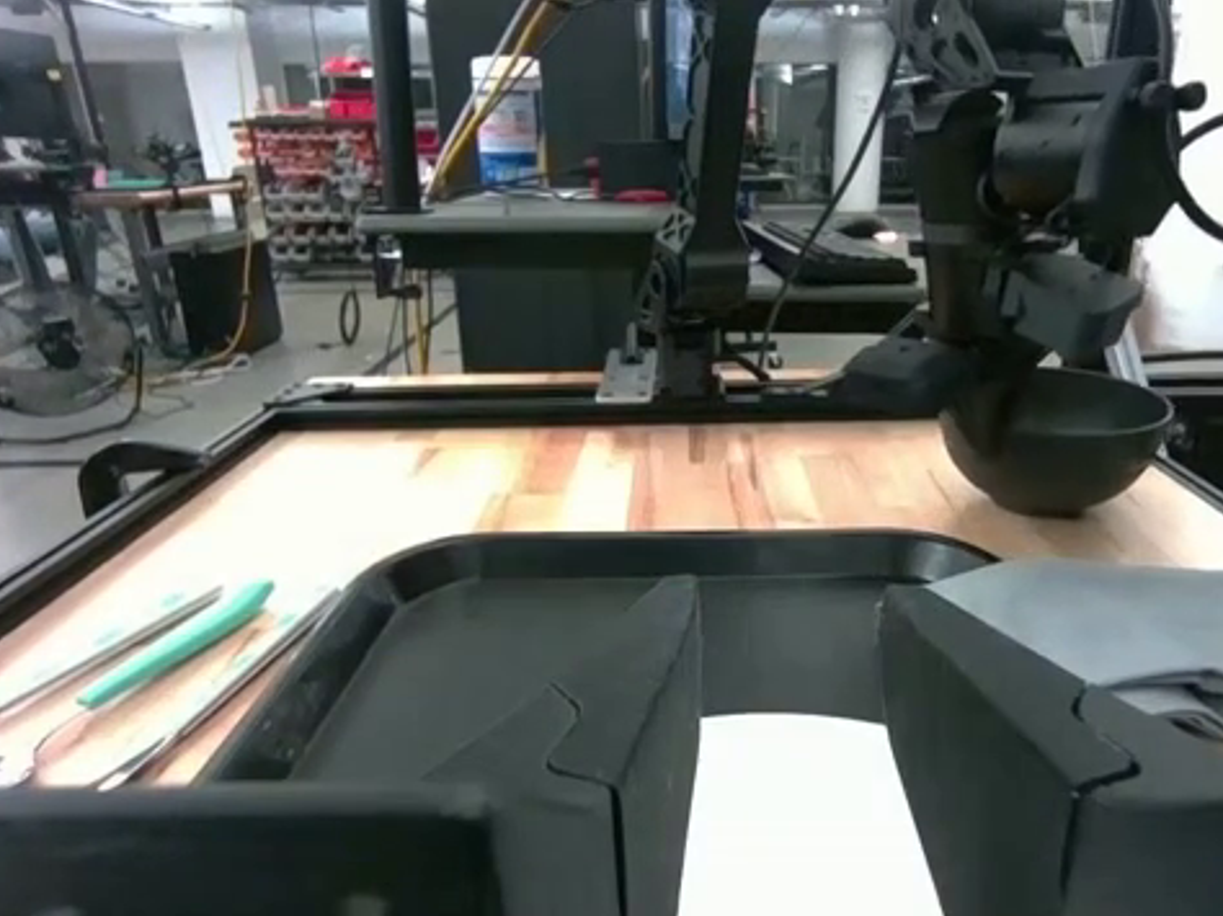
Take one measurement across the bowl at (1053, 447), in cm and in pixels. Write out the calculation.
Real size ≈ 12.5 cm
Opposite edges: (944, 434), (1157, 451)
Apparent size = √((1157 - 944)² + (451 - 434)²) = 214 px
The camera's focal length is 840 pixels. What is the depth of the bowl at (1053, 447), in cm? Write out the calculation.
Depth = focal length · real size / apparent size = 840 · 12.5 / 214 = 49.1 cm
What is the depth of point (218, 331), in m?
3.650
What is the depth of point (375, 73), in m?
1.010
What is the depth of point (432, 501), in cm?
58.7
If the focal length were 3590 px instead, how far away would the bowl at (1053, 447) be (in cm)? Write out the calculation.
Depth = focal length · real size / apparent size = 3590 · 12.5 / 214 = 209.7 cm
